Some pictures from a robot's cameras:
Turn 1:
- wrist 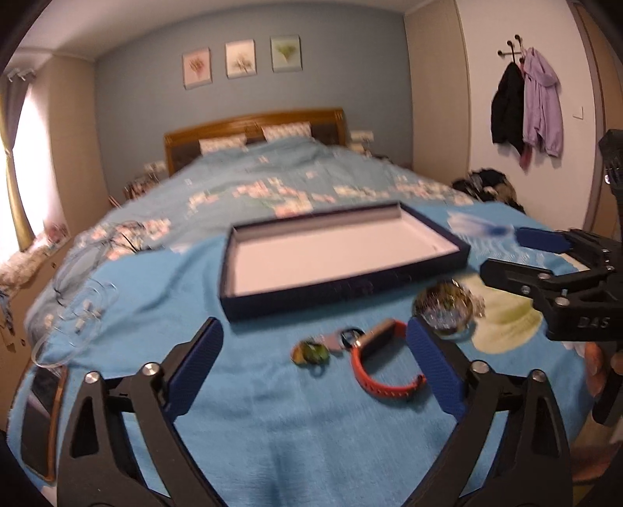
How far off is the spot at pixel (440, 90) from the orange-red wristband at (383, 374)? About 2535 mm.
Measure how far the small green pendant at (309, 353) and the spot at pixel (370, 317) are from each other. About 74 mm.
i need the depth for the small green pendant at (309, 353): About 178 mm.
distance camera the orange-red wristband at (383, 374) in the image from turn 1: About 163 mm.
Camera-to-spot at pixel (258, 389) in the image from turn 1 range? About 157 mm.
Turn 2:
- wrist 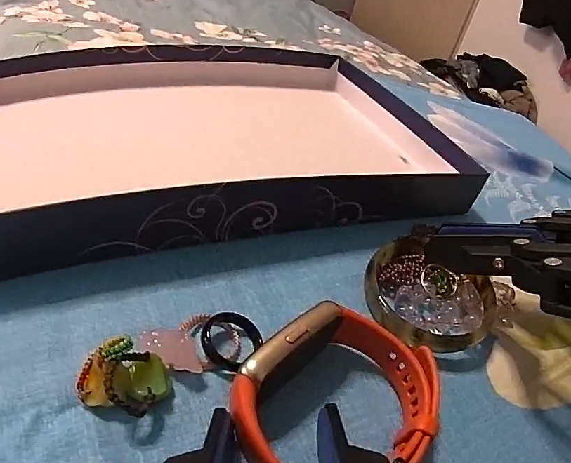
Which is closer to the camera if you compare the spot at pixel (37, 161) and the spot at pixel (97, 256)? The spot at pixel (97, 256).
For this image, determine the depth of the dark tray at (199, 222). About 172 mm.
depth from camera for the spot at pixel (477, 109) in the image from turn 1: About 1367 mm.
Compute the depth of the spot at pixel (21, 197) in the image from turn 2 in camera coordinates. About 180 mm.
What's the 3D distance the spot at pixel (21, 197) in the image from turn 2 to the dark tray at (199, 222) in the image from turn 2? About 92 mm.
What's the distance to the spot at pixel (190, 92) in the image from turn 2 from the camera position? About 302 mm.
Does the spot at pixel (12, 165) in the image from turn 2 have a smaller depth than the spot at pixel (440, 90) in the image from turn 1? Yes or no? Yes.
